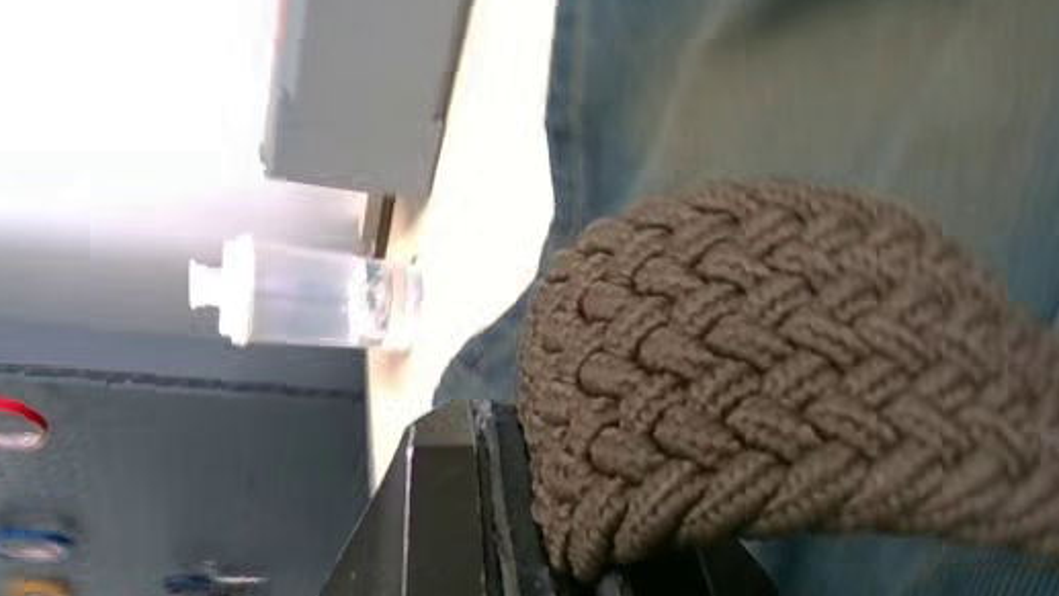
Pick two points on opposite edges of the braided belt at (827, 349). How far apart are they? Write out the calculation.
True size ≈ 2.7 cm
Edge pixels: (821, 187), (834, 533)
Size in pixels = √((834 − 821)² + (533 − 187)²) = 346 px
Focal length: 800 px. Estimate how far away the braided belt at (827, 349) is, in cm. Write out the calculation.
Depth = focal length × true size / size in pixels = 800 × 2.7 / 346 = 6.2 cm
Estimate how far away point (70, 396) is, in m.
0.91
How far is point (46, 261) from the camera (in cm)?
88.5
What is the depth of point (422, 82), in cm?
59.0
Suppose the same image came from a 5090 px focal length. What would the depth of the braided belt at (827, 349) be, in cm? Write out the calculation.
Depth = focal length × true size / size in pixels = 5090 × 2.7 / 346 = 39.7 cm
